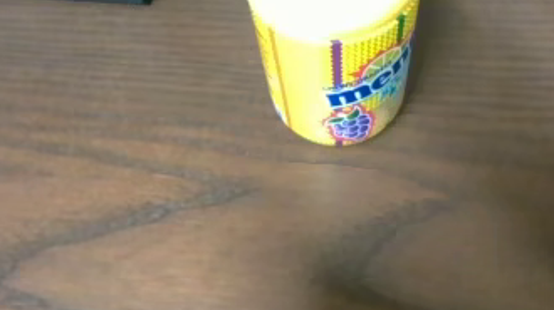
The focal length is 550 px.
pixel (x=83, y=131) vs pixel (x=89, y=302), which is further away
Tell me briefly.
Pixel (x=83, y=131), by depth.

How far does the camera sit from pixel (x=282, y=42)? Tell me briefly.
Close to 0.174 m.

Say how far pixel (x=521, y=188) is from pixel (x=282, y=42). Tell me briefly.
Best guess: 0.114 m.

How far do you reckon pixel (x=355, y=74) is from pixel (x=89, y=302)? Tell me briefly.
roughly 0.133 m

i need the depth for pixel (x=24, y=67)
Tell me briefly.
About 0.270 m.

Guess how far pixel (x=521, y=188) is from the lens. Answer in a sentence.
I'd estimate 0.211 m.

